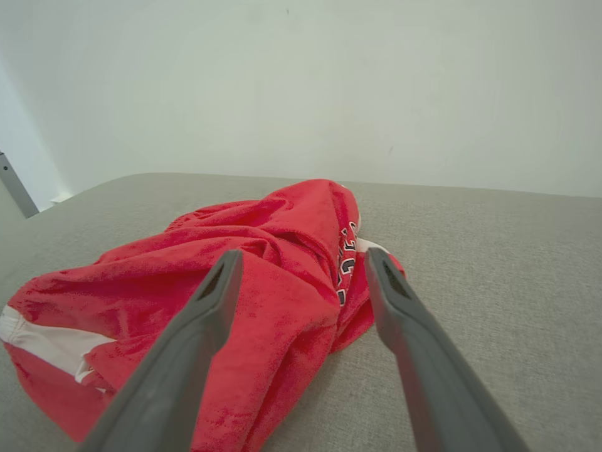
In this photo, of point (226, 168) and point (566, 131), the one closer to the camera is point (566, 131).
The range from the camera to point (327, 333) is 176 millimetres.
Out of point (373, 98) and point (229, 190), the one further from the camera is point (373, 98).
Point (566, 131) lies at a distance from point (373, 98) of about 317 millimetres.
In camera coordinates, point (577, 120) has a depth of 451 millimetres.
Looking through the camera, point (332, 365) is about 195 millimetres away.
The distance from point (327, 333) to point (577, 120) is 548 millimetres.
